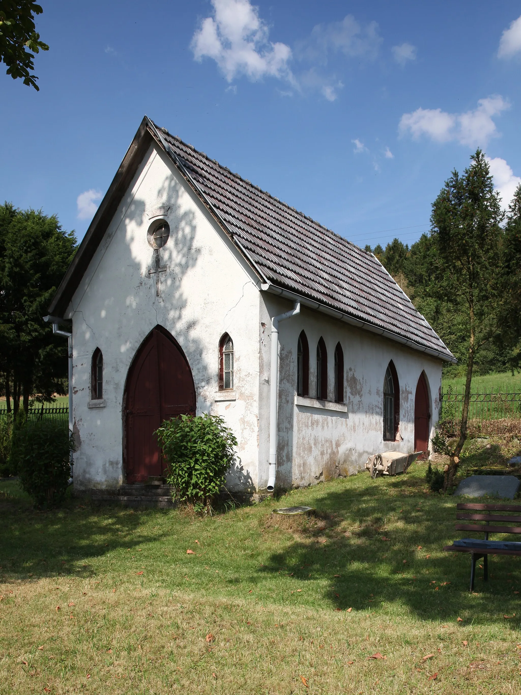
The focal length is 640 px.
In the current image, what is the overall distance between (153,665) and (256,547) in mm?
4528

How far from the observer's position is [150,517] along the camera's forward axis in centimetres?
1202

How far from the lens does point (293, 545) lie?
378 inches

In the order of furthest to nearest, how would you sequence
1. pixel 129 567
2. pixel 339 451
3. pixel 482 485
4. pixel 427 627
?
pixel 339 451, pixel 482 485, pixel 129 567, pixel 427 627

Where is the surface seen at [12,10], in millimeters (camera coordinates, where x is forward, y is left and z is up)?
(7379, 2846, 3869)

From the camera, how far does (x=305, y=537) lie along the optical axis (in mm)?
9945

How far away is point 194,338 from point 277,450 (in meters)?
2.87

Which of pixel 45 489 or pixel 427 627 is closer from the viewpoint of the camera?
pixel 427 627

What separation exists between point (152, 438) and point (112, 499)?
1534mm

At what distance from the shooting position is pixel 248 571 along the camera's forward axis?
855 cm

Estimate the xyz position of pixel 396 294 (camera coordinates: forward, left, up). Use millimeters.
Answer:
(22641, -4794, 1880)

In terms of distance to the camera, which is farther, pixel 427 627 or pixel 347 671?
pixel 427 627

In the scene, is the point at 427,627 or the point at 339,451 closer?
the point at 427,627

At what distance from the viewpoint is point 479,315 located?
1339cm

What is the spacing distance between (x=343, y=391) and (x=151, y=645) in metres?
10.7

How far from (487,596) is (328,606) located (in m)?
1.77

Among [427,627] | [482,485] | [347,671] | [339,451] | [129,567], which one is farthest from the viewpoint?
[339,451]

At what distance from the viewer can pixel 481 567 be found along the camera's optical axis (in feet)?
27.1

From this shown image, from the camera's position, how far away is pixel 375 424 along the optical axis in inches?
690

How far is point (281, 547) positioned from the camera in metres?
9.55

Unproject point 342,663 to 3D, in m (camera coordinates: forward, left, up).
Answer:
(5.18, -0.66, -2.54)

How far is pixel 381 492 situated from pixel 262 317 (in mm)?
4391

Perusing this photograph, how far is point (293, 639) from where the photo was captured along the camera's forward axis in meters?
5.69
